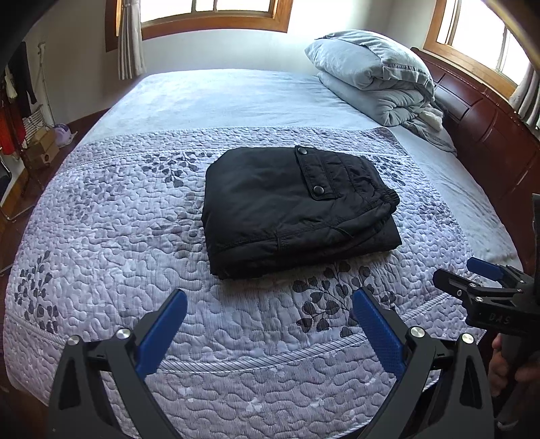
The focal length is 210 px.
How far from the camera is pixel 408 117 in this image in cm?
82.6

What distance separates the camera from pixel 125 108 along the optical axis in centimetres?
66.7

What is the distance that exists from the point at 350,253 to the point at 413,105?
3.706 feet

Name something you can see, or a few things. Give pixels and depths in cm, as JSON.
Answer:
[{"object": "quilted bedspread", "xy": [135, 236], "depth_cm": 30.6}]

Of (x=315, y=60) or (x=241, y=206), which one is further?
(x=315, y=60)

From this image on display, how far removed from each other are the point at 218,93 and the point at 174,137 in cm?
44.6

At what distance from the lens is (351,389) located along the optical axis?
0.216 m

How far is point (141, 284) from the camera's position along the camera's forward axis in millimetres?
258

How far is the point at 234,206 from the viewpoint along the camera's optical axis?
10.88 inches

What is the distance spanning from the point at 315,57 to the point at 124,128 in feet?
3.854

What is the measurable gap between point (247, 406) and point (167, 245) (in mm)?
266

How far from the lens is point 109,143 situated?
0.478 m

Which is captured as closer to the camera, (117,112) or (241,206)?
(241,206)

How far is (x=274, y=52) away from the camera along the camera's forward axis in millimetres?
1343

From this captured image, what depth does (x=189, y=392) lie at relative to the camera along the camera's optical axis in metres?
0.190

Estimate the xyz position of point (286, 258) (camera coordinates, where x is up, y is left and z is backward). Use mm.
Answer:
(-35, -21, -262)

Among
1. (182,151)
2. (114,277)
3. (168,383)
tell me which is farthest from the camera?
(182,151)

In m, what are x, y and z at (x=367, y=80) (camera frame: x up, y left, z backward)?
(0.725, -0.474, -0.726)
